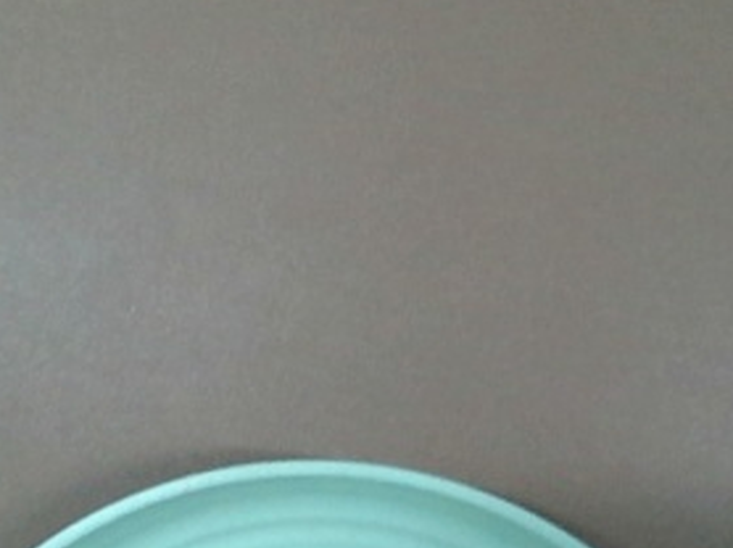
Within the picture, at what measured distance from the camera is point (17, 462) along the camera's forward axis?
0.24m

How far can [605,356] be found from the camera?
0.24 metres

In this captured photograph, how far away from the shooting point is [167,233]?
24.9cm

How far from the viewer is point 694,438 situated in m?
0.24

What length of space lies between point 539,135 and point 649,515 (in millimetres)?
95

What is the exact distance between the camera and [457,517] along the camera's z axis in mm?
219

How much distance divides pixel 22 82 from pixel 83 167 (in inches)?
1.03

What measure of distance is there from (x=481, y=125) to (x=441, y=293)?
1.67 inches

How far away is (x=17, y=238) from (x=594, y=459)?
0.488 feet

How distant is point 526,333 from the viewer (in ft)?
0.80

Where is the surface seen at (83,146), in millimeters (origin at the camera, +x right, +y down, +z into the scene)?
(-69, -31, 252)

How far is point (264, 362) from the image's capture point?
0.24 metres

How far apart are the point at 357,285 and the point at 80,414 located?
7.3 centimetres

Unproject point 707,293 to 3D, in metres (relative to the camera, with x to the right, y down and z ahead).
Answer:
(0.082, 0.005, 0.246)

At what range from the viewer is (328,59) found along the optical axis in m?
0.26

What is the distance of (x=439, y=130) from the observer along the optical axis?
25.2 cm

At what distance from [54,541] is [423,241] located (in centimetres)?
10.8

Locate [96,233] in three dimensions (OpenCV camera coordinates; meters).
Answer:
(-0.065, -0.010, 0.249)
